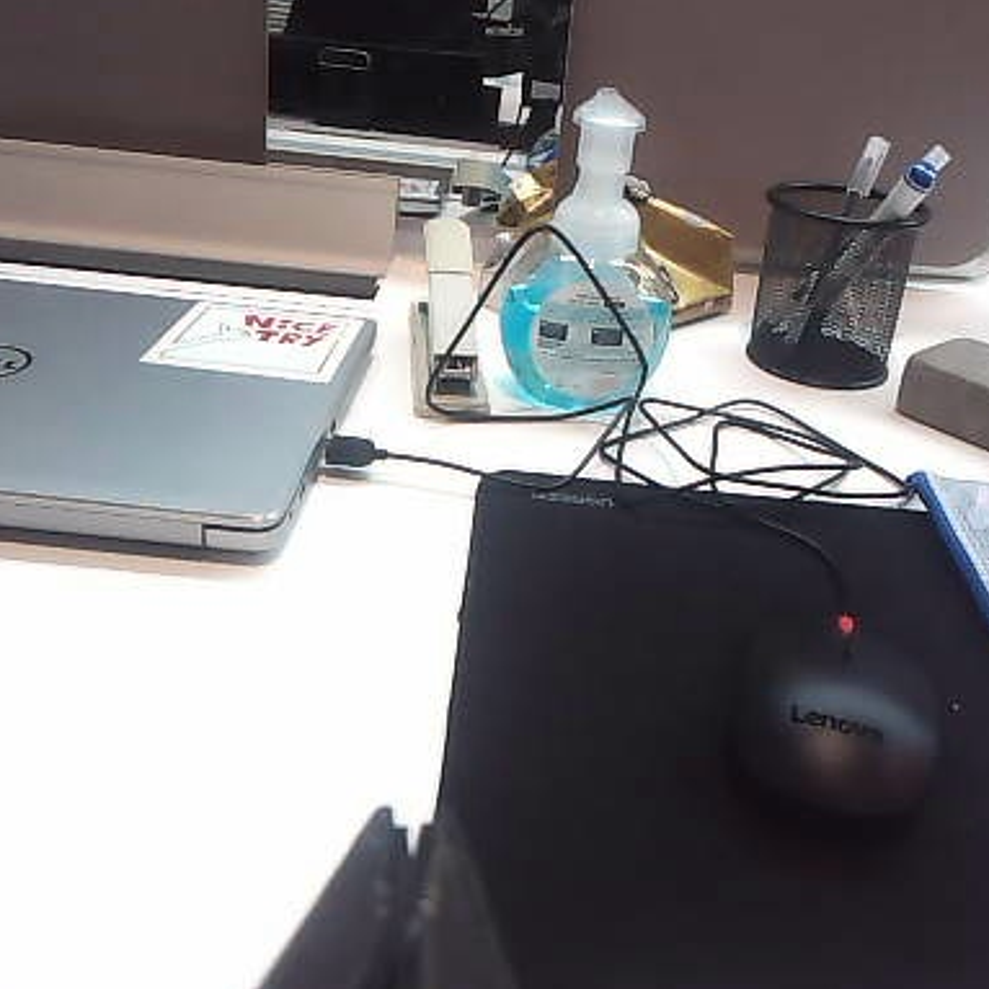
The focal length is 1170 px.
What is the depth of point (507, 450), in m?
0.56
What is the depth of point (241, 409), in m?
0.52
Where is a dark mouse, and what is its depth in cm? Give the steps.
Location: (835, 708)
Opposite edges: (740, 691), (938, 741)
Size in the image = sqrt((938 - 740)**2 + (741 - 691)**2) = 204 px
True size ~ 5.9 cm
Distance from the camera = focal length * true size / size in the image = 1170 * 5.9 / 204 = 33.8 cm
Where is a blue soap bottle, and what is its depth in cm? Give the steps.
Location: (571, 355)
Opposite edges: (562, 410), (637, 109)
Size in the image = sqrt((637 - 562)**2 + (410 - 109)**2) = 310 px
True size ~ 15.3 cm
Distance from the camera = focal length * true size / size in the image = 1170 * 15.3 / 310 = 57.7 cm
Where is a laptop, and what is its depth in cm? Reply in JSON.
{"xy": [83, 411], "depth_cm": 50.4}
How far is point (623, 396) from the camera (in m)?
0.60
